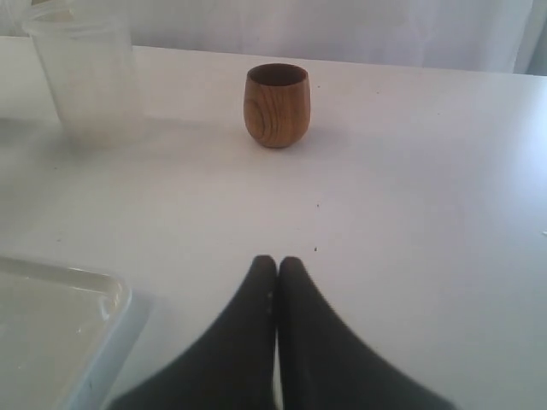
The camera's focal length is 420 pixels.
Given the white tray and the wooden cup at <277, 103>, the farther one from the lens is the wooden cup.
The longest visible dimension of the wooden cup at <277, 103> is 10.8 centimetres.
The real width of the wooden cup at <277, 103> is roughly 7.7 centimetres.
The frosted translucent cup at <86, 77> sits 46.6 centimetres from the camera.
